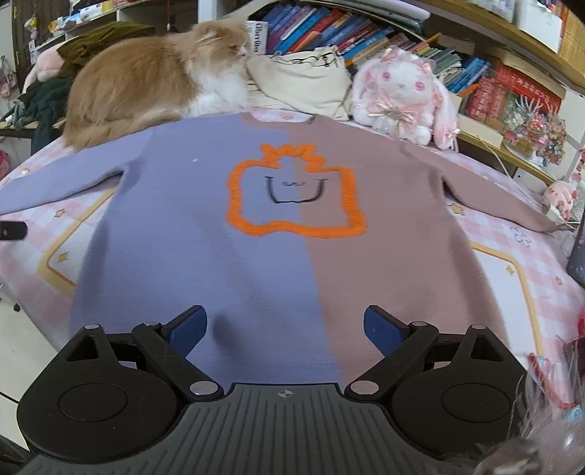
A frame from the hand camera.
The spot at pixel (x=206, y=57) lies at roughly 15 inches from the camera.
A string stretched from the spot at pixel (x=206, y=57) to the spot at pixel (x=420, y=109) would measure 16 inches.
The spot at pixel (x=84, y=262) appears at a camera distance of 7 inches.
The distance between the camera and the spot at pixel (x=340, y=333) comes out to 7 inches.
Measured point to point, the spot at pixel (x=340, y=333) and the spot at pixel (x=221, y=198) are 7 inches apart.
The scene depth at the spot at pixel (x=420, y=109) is 16 inches.
